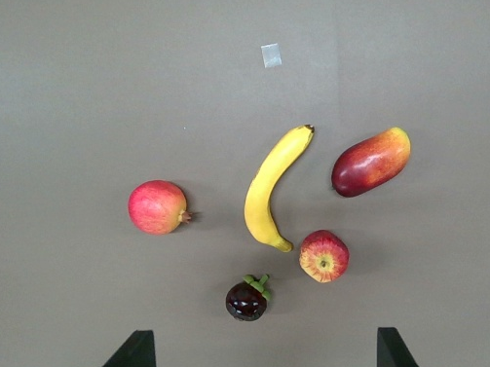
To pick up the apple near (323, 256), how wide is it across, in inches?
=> Approx. 2.8 in.
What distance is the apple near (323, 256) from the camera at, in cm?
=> Approx. 51.9 cm.
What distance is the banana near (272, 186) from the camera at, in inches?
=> Approx. 21.2 in.
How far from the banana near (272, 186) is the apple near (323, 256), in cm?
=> Approx. 12.2 cm.
